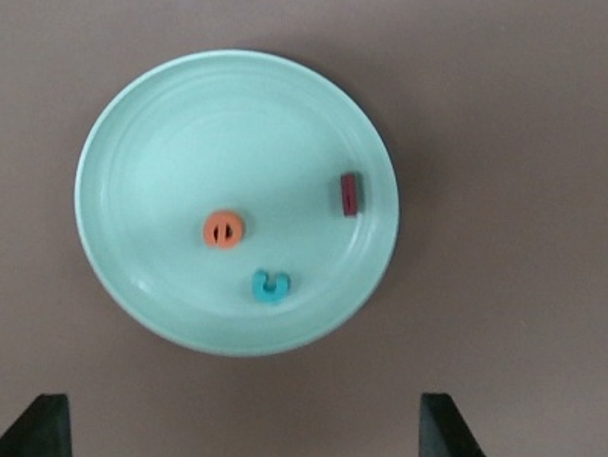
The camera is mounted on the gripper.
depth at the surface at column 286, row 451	45 centimeters
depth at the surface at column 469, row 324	42 centimeters
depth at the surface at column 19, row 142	37 centimeters
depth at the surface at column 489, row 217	39 centimeters
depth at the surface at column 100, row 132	34 centimeters
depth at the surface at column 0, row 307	41 centimeters
